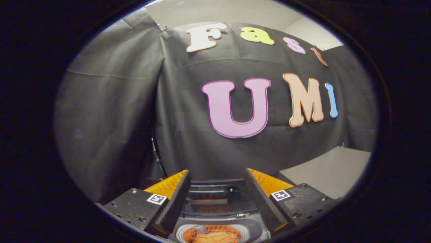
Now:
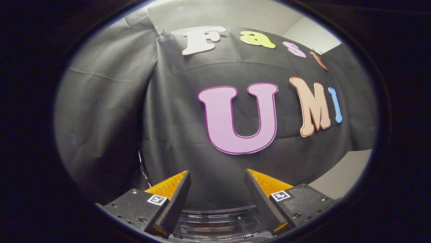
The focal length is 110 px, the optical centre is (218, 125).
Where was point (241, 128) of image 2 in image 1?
[238, 116]
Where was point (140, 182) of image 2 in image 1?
[153, 164]
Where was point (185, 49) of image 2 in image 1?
[189, 46]
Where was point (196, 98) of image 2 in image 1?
[200, 90]
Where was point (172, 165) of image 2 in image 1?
[181, 147]
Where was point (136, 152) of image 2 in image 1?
[149, 139]
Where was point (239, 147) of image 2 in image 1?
[236, 132]
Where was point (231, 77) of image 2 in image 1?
[230, 72]
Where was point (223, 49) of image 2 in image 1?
[223, 47]
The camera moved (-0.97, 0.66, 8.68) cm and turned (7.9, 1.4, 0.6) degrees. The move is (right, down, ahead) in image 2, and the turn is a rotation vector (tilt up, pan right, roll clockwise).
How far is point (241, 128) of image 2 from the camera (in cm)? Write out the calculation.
Match in image 1: (238, 116)
Lens distortion: small
With the camera's turn undone = (238, 116) rotated by (-7.9, -1.4, -0.6) degrees = (235, 131)
Shift in x = 235 − 241 = -6 px, too small to triangulate
Depth ≈ 39.4 cm
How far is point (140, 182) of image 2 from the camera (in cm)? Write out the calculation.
Match in image 1: (153, 164)
Lens distortion: too large to triangulate
Depth ≈ 27.3 cm
